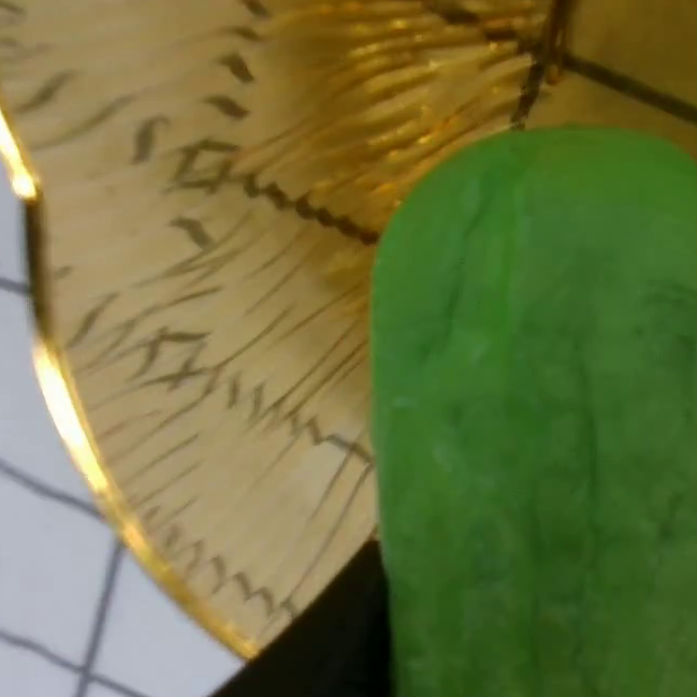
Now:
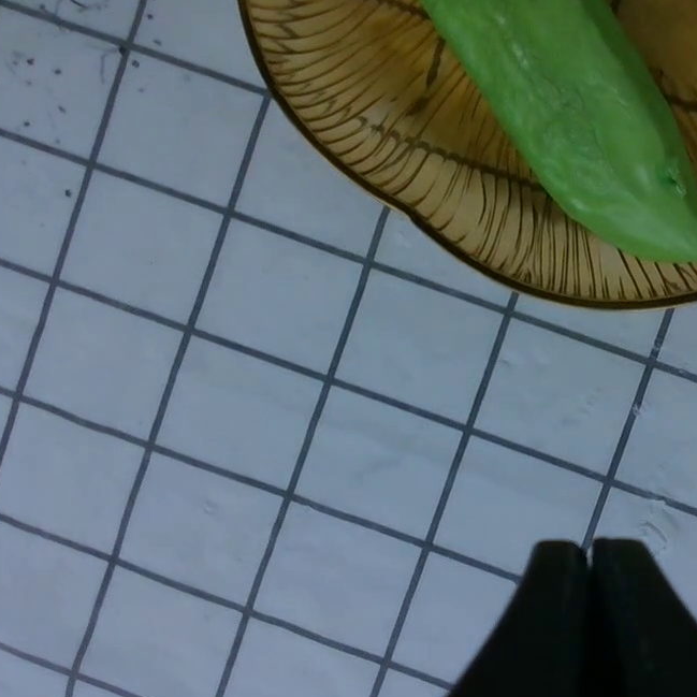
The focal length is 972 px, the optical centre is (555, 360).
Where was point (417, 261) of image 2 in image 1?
hidden
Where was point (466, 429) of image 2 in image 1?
out of view
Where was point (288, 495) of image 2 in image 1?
out of view
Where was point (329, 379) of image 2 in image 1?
out of view
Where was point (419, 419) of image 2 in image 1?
out of view
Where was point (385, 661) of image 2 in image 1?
out of view
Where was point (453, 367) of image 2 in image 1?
out of view
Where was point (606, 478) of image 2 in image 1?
out of view
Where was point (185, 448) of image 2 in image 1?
out of view
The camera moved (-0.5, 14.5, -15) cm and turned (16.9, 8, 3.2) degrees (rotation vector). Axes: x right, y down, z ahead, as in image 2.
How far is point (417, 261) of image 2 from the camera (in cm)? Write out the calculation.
In image 1: hidden, so can't triangulate
Estimated depth ≈ 31.6 cm
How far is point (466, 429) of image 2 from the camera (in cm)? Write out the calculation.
In image 1: out of view, so can't triangulate
Estimated depth ≈ 31.7 cm
